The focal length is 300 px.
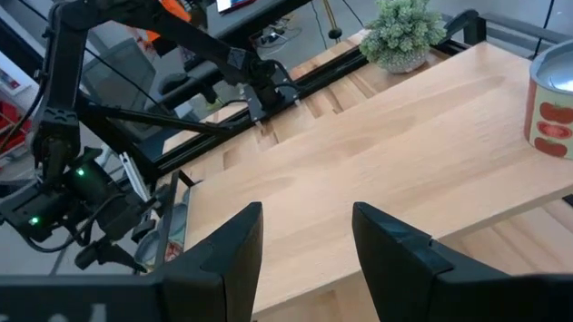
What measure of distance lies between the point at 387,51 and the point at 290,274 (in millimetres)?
464

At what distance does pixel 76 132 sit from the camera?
420 mm

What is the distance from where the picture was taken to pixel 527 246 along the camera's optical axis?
12.27 inches

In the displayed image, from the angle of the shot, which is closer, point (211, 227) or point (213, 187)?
point (211, 227)

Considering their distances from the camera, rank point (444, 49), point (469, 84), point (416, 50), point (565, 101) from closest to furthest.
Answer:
1. point (565, 101)
2. point (469, 84)
3. point (416, 50)
4. point (444, 49)

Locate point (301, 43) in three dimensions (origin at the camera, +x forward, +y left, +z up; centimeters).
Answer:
(289.8, -15.2, 114.8)

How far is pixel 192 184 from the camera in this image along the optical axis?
15.62 inches

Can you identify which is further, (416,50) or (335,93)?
(335,93)

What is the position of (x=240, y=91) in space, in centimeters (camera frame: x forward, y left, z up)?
(86.3, 13.5, 20.4)

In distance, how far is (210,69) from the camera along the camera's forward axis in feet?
3.289

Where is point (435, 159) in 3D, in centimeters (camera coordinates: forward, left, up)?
(26.2, -13.2, 0.2)

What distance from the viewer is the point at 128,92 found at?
172.1cm

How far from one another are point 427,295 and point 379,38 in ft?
1.855

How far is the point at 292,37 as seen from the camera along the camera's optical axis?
10.280ft

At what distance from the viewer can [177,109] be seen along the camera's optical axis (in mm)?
1066

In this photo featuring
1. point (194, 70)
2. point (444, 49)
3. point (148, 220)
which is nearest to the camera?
point (444, 49)

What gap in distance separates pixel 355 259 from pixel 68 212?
1.407 feet

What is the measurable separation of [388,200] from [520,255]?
0.180 meters

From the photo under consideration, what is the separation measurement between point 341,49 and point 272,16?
0.300 m

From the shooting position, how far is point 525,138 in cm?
23.5

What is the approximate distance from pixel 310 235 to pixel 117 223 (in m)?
0.320

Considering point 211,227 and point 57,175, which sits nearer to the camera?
point 211,227

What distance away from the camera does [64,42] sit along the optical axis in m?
0.410
